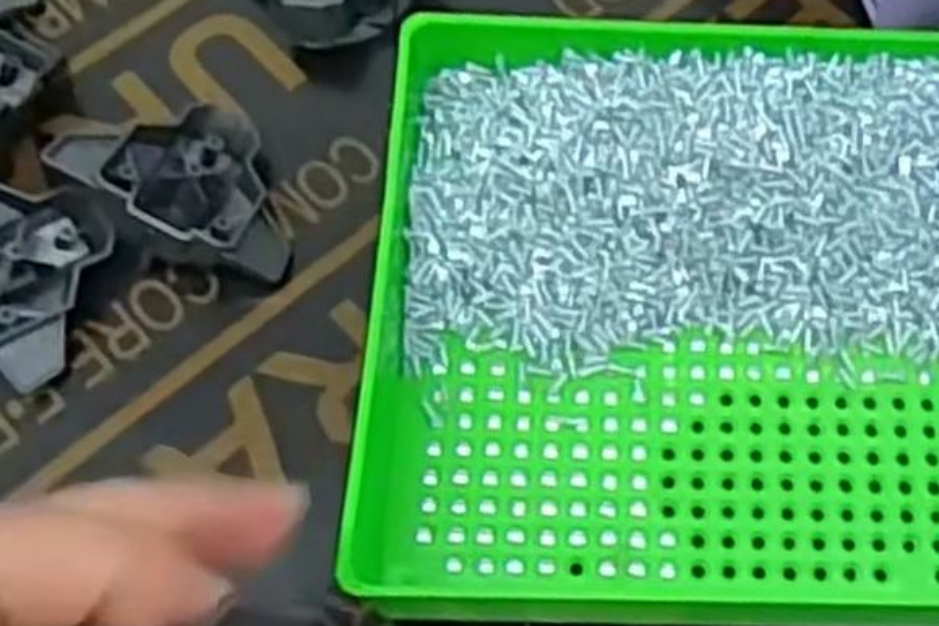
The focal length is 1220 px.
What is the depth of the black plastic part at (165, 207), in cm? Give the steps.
Edge pixels: (46, 169), (266, 169)
Actual span ≈ 5.7 cm
Apparent span = 266 - 46 = 220 px
Distance = focal length * actual span / apparent span = 1220 * 5.7 / 220 = 31.6 cm
